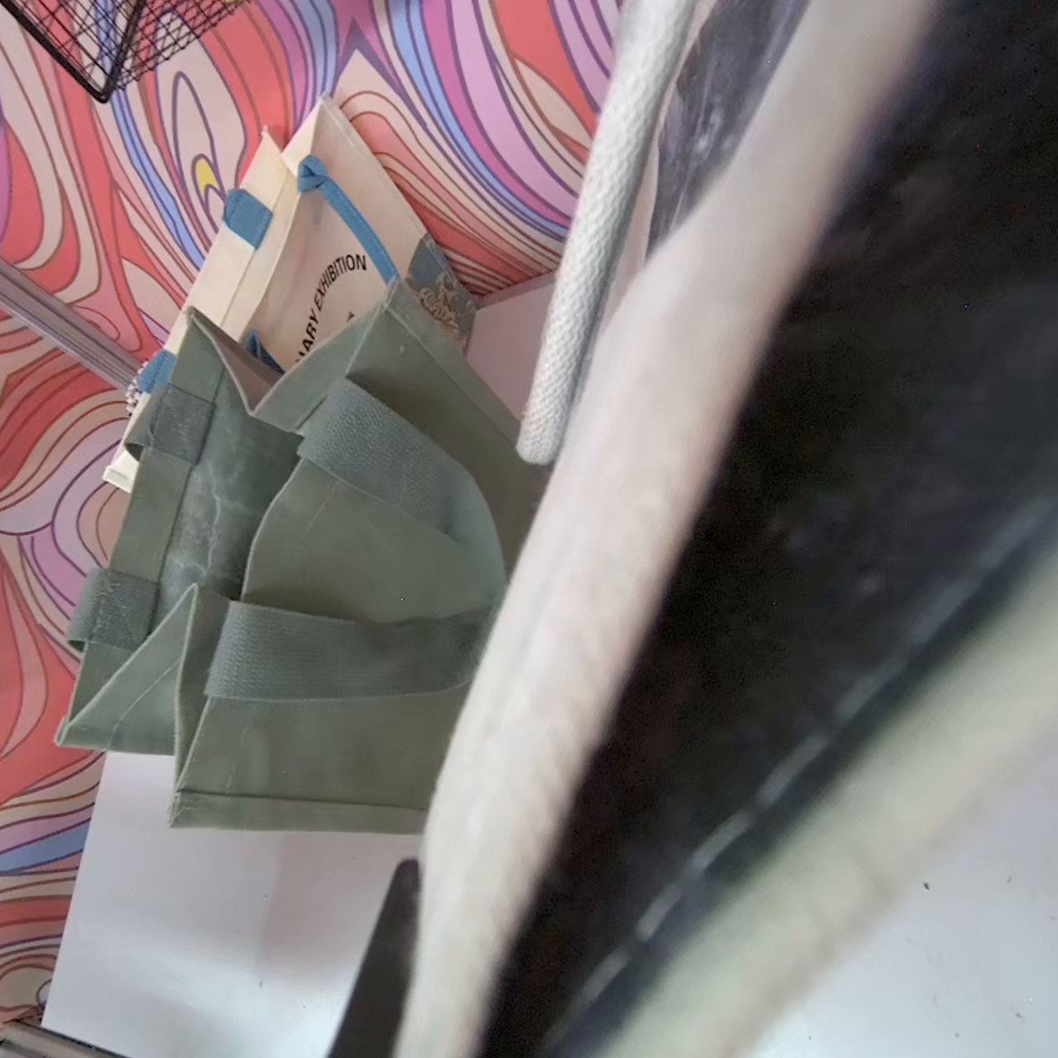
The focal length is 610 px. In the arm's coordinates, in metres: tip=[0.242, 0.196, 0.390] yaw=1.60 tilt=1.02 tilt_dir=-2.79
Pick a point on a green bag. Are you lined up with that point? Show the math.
Green bag: at (283, 615)
Going straight down, the gripper lands at: (728, 888)
Error right in the image ≈ -0.143 m
Error up in the image ≈ 0.102 m
Image right, in the arm's axes = (cos(yaw), sin(yaw)) = (cos(1.60), sin(1.60)) = (-0.029, 1.000)
Image up, in the arm's axes = (-sin(yaw), cos(yaw)) = (-1.000, -0.029)
Move = error right × image right + error up × image up = -0.143 × (-0.029, 1.000) + 0.102 × (-1.000, -0.029) = (-0.098, -0.146) m
New position = tip + move = (0.242, 0.196) + (-0.098, -0.146) = (0.144, 0.050) m
Distance to move = √((-0.098)² + (-0.146)²) = 0.176 m
Lined up (within 0.02 m)? 0.176 ≥ 0.02, so no
